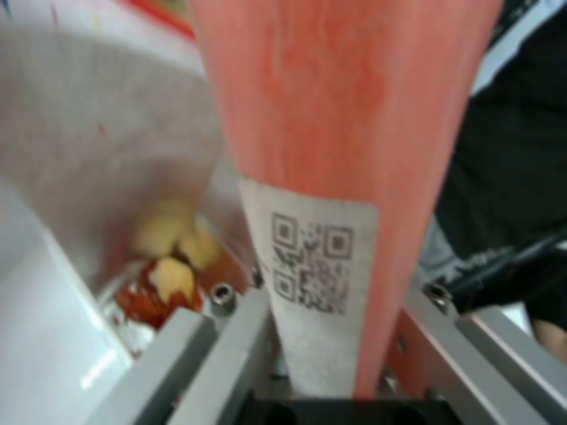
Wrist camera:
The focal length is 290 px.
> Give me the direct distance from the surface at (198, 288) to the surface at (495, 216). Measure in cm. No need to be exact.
Best guess: 60cm.
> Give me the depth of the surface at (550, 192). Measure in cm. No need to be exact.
53cm.
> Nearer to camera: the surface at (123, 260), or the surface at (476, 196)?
The surface at (123, 260), by the look of it.
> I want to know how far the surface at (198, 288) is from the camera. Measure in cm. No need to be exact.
Maybe 40cm.
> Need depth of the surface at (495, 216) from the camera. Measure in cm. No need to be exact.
Close to 59cm.
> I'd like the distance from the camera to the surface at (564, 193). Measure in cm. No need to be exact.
52cm, roughly.
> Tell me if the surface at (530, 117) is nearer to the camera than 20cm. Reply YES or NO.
NO
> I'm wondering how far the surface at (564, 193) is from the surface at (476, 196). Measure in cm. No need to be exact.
Just about 13cm.
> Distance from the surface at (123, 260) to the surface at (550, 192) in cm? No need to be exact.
They're about 72cm apart.
